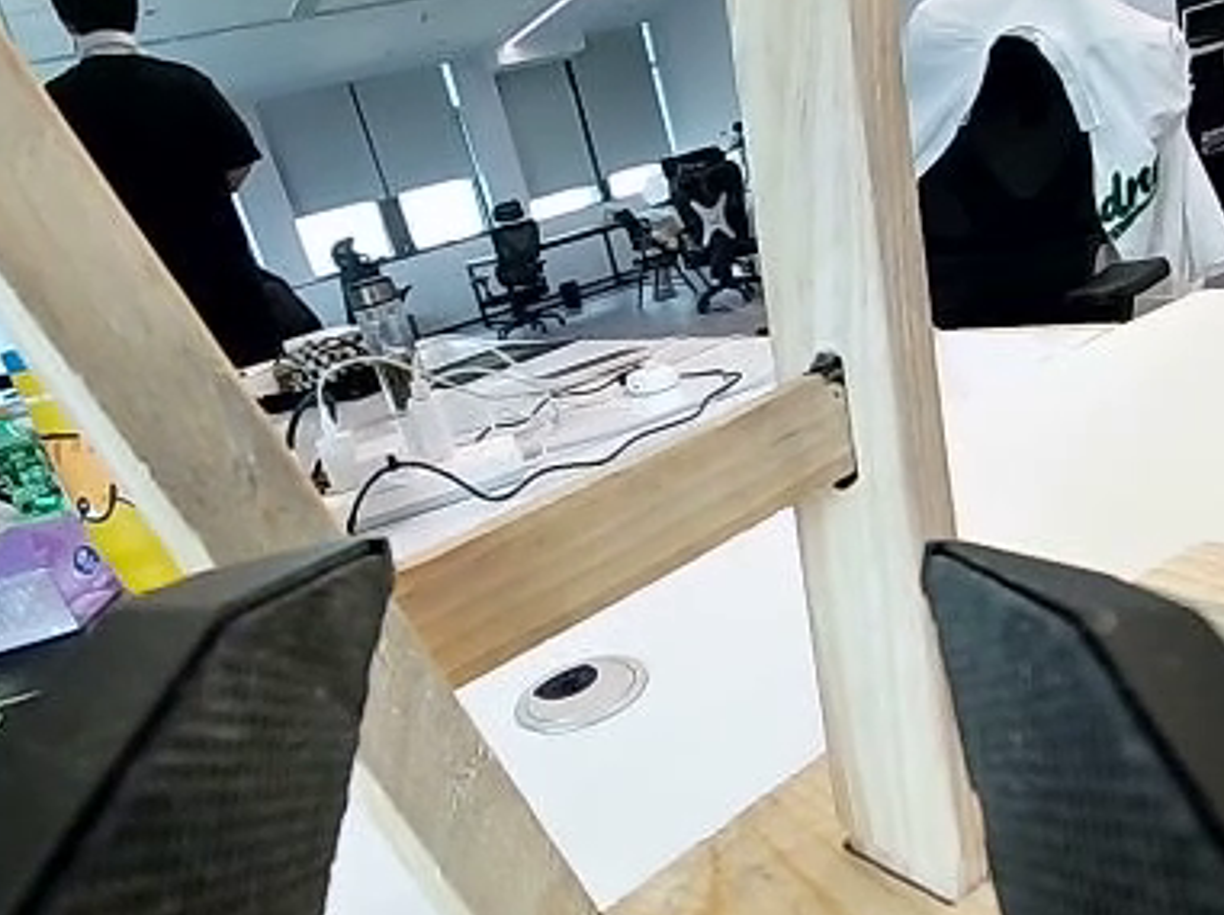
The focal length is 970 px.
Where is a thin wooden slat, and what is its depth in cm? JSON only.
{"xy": [663, 512], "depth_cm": 19.2}
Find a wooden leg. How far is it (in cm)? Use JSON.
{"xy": [811, 1], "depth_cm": 20.1}
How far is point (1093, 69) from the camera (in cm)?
151.8
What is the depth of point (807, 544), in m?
0.233
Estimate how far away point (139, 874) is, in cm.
6.0
